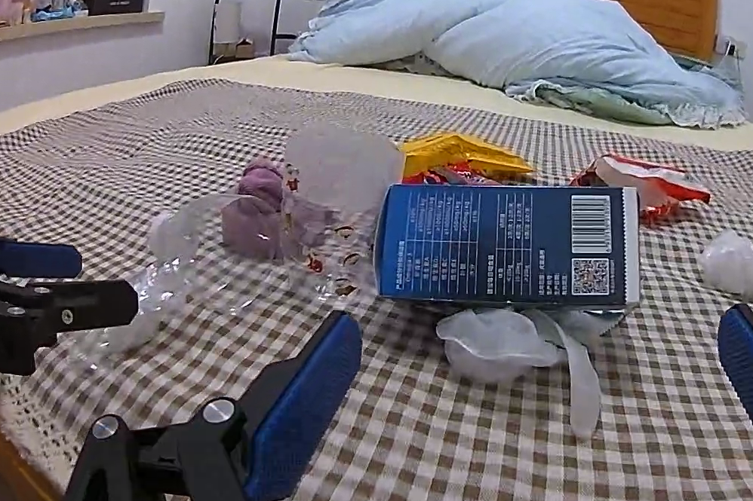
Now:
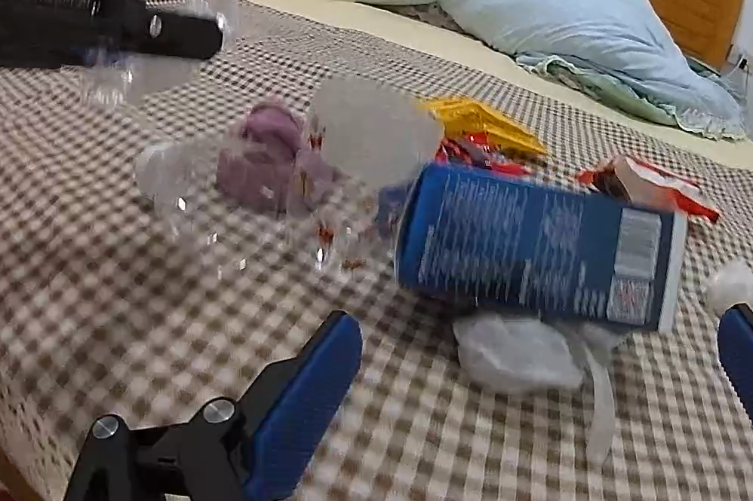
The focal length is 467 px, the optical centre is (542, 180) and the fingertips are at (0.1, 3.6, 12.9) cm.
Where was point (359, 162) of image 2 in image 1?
[334, 195]
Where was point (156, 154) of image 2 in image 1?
[163, 223]
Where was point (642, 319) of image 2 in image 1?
[606, 290]
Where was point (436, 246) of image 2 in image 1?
[408, 257]
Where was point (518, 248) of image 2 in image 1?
[480, 245]
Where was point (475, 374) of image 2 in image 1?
[460, 367]
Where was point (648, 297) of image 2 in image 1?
[609, 269]
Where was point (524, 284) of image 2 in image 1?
[490, 277]
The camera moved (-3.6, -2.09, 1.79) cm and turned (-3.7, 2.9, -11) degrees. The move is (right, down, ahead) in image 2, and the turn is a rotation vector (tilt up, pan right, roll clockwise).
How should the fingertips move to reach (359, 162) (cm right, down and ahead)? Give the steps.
Match in image 1: (334, 195)
Lens distortion: too large to triangulate
Estimated depth ≈ 20.2 cm
Right of the camera ≈ -8.3 cm
Down from the camera ≈ -0.8 cm
Offset = (right, down, depth) - fingertips = (-8.3, -0.8, 20.2) - (0.1, 3.6, 12.9) = (-8.4, -4.4, 7.3) cm
Is that point where the fingertips would close? no
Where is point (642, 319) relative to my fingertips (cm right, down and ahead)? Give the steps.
Match in image 1: (606, 290)
Lens distortion: small
Without the rotation = (606, 290) rotated by (3.7, -2.9, 11) degrees = (563, 266)
Disparity in x = 563 - 642 = -79 px
Pixels from centre = 563 - 542 = 21 px
Depth = (focal length * move right - pixels from centre * move ahead) / disparity = (467 * (-3.6) - 21 * 1.79) / (-79) = (-1681.2 - 37.59) / (-79) = -1718.79 / (-79) = 21.8 cm
Right of the camera ≈ 4.9 cm
Down from the camera ≈ 6.8 cm
Offset = (right, down, depth) - fingertips = (4.9, 6.8, 21.8) - (0.1, 3.6, 12.9) = (4.8, 3.2, 8.9) cm
Is that point where the fingertips would close? no
